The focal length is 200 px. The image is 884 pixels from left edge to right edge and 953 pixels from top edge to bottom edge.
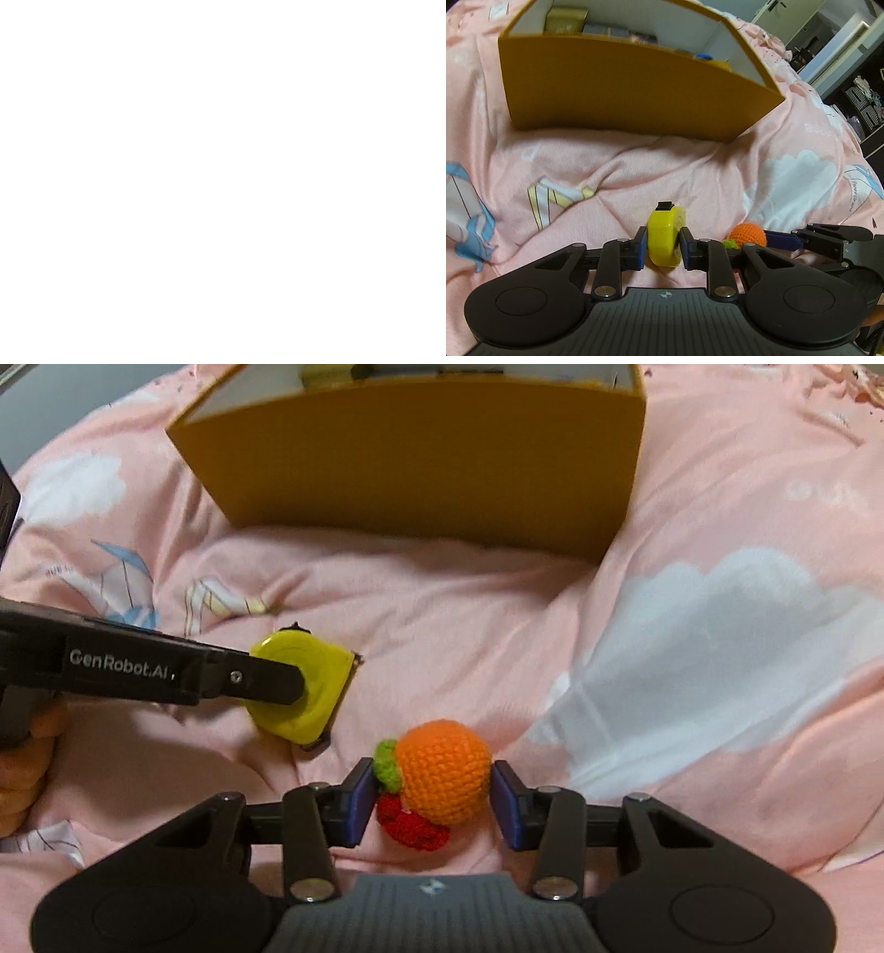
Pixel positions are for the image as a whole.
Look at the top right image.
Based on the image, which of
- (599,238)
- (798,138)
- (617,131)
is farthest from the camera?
(798,138)

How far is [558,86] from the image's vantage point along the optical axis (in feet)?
0.452

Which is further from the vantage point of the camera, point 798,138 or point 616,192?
point 798,138

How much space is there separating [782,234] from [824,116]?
309 millimetres

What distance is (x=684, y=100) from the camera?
190 millimetres

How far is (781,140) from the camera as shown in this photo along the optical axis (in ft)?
0.793

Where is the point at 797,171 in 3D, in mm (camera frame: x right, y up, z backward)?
(169, 15, -225)

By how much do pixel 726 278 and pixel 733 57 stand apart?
321 millimetres

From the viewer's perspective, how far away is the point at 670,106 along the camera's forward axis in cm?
19.6

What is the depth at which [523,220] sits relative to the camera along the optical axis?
0.416 ft

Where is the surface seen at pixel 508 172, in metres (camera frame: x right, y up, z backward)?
(-0.128, 0.009, -0.129)

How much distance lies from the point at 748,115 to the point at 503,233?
0.285m

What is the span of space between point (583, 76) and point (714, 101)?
5.14 inches

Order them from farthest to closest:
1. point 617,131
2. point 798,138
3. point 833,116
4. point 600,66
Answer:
point 833,116 → point 798,138 → point 617,131 → point 600,66

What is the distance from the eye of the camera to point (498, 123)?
143mm

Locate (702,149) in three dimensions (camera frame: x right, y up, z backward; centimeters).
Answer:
(4.7, 4.4, -25.6)

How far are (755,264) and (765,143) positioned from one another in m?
0.219

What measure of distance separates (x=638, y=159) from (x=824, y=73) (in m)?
3.624

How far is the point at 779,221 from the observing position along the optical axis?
229mm

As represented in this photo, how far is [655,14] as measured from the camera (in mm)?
250

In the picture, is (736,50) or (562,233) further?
(736,50)

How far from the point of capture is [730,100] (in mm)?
201
